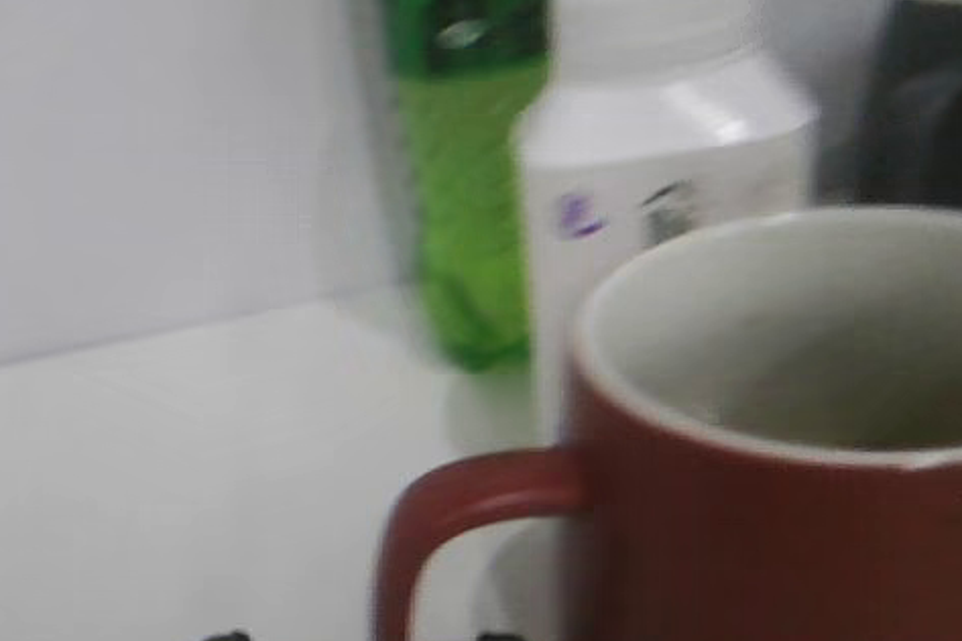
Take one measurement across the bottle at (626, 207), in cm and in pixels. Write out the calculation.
True span ≈ 5.8 cm
Edges: (523, 215), (809, 194)
Apparent span = sqrt((809 - 523)^2 + (215 - 194)^2) = 287 px
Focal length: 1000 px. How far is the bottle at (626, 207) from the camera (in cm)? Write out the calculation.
Distance from the camera = focal length * true span / apparent span = 1000 * 5.8 / 287 = 20.2 cm
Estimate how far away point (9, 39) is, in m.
0.323
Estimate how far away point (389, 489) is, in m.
0.267
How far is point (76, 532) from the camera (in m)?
0.276
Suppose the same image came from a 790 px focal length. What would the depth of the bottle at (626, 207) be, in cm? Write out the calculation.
Distance from the camera = focal length * true span / apparent span = 790 * 5.8 / 287 = 16.0 cm
